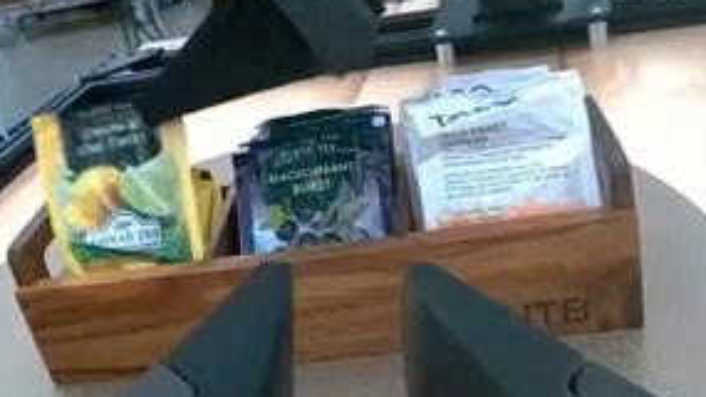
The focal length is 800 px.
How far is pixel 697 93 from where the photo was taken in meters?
0.473

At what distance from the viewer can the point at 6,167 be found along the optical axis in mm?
567

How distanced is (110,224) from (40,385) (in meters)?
0.079

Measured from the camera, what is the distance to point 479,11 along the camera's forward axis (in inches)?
23.97

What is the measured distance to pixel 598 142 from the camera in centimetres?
30.7

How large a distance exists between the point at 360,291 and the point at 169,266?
7.6 centimetres

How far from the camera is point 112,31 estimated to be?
3.882 m

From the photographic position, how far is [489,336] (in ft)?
0.272

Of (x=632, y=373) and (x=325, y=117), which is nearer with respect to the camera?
(x=632, y=373)

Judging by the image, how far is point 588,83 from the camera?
1.700ft

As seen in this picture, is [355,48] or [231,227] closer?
[355,48]

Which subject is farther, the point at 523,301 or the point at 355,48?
the point at 523,301

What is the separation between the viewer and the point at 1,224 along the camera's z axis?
1.632 ft

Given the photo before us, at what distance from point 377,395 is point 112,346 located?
0.111 metres

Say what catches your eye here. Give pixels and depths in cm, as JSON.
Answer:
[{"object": "tray", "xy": [343, 301], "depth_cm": 30.7}]

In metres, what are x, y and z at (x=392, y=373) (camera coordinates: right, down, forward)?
(0.014, 0.065, 0.308)

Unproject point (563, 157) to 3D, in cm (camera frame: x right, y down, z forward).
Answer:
(7.7, -1.6, 30.7)

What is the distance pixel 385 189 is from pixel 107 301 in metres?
0.121
